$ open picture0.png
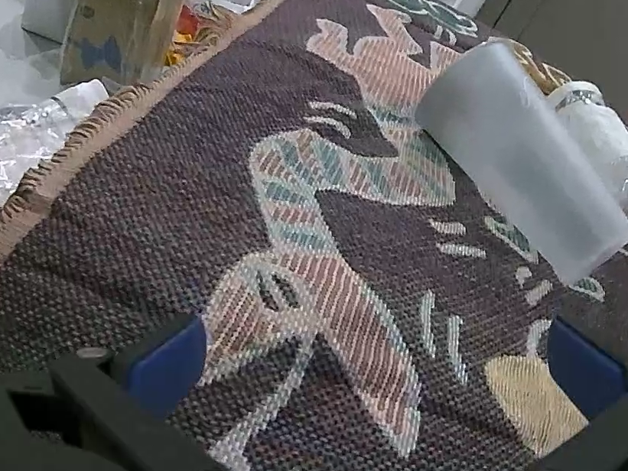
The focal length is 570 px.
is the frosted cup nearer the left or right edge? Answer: right
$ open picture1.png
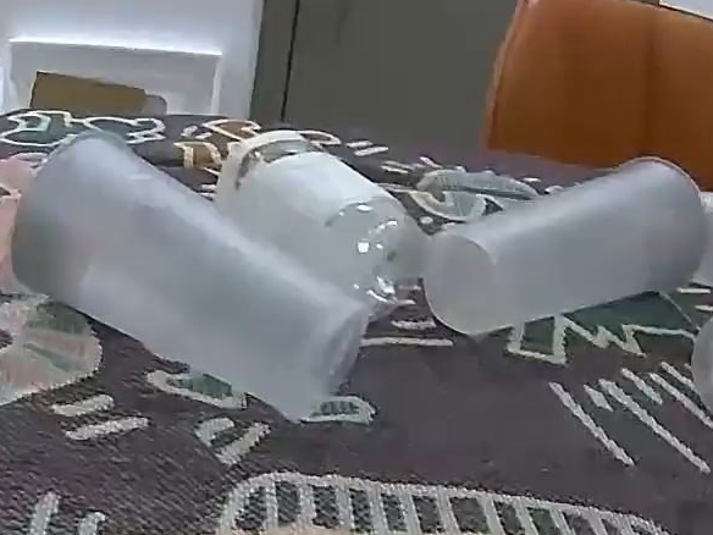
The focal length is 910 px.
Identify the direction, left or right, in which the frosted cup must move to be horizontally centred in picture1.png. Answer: right
